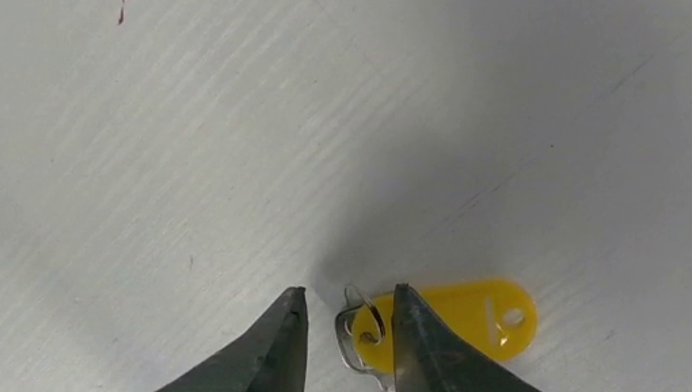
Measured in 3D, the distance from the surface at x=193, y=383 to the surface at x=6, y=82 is 12.4 centimetres.
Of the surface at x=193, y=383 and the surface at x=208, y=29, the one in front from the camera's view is the surface at x=193, y=383.
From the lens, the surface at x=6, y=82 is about 16.6 centimetres away.
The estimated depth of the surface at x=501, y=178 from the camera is 14.8 centimetres.
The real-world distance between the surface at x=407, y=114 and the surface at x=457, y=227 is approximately 3.2 centimetres.
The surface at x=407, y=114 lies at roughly 14.9 centimetres from the camera.
